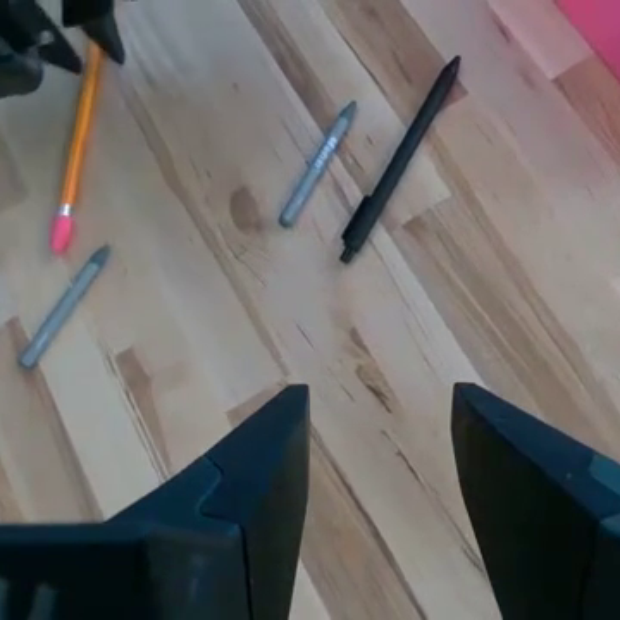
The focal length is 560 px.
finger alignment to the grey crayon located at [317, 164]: 2.2 cm to the left; 2.0 cm up
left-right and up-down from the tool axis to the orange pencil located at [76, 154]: 17.9 cm to the left; 2.4 cm up
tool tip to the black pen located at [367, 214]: 22.9 cm
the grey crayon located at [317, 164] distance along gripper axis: 25.1 cm
